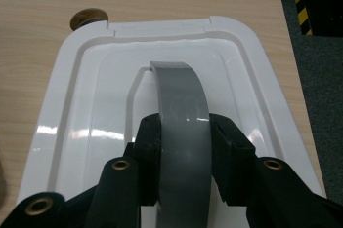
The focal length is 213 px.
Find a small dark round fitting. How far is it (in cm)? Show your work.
Pixel: (87, 17)
Opposite edges: (69, 22), (104, 12)
Span in the image = sqrt((104 - 69)**2 + (22 - 12)**2) = 36 px
Physical span ~ 4.8 cm
Depth = focal length * physical span / span in the image = 213 * 4.8 / 36 = 28.4 cm
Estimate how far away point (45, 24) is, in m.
0.274
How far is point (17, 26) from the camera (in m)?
0.273
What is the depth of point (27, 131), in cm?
20.7
